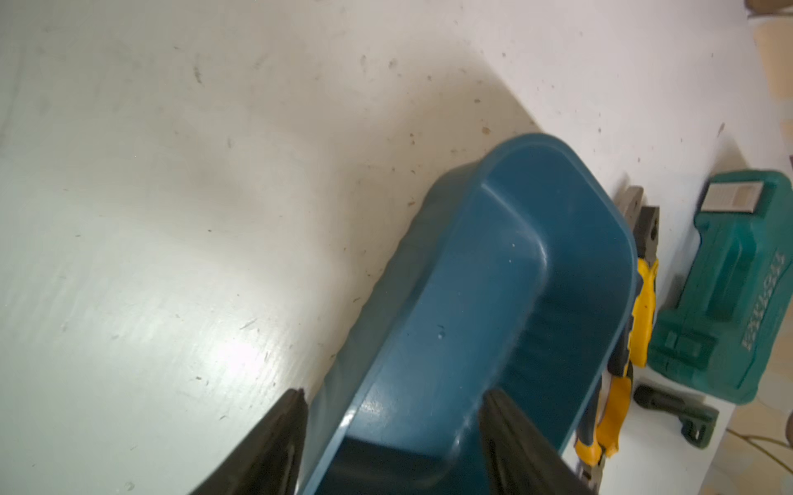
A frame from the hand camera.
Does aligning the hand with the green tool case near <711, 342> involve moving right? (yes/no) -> yes
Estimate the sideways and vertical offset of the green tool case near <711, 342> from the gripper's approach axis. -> right: 341 mm and down: 134 mm
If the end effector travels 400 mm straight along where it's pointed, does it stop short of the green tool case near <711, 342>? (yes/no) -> no
